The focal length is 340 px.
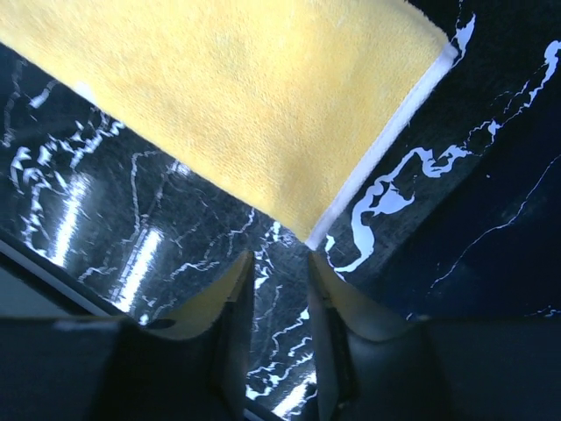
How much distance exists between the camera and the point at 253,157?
174mm

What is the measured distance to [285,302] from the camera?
0.234 metres

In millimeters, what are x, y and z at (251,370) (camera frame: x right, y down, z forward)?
(-26, 122, 267)

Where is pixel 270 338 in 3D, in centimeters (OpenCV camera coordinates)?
(-1.0, 9.0, 24.9)

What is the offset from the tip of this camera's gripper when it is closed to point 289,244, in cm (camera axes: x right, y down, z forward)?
(0.5, -0.1, 6.7)

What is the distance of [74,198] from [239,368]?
0.213 meters

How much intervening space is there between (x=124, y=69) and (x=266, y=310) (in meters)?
0.171

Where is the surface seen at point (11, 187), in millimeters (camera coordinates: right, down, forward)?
(-207, -21, 258)

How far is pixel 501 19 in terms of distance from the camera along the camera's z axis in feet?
0.487

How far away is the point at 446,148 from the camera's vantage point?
17.3cm

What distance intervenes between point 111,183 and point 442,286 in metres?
0.222

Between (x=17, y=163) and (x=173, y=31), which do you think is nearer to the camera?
(x=173, y=31)

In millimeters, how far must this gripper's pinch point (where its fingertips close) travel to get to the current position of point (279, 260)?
74

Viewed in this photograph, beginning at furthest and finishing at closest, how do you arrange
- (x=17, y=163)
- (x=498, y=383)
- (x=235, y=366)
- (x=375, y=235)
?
(x=17, y=163) > (x=375, y=235) > (x=235, y=366) > (x=498, y=383)

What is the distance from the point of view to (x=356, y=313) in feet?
0.267

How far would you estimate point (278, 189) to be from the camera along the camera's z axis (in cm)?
17.6

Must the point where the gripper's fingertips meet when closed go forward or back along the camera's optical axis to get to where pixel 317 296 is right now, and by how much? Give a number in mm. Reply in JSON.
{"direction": "back", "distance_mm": 46}

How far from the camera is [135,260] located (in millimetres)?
254

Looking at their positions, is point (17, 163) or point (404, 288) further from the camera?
point (17, 163)

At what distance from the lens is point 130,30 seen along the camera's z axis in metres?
0.168

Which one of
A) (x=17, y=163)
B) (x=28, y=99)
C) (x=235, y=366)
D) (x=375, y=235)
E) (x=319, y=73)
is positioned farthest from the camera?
(x=17, y=163)

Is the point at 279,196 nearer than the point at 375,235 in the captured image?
Yes

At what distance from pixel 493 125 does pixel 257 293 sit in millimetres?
170

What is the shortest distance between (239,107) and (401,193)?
9.7 centimetres

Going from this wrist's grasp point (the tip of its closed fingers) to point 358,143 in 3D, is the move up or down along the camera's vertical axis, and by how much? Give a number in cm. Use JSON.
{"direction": "up", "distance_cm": 5.2}

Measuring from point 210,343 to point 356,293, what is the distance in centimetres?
4.9

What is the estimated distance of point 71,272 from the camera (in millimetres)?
277
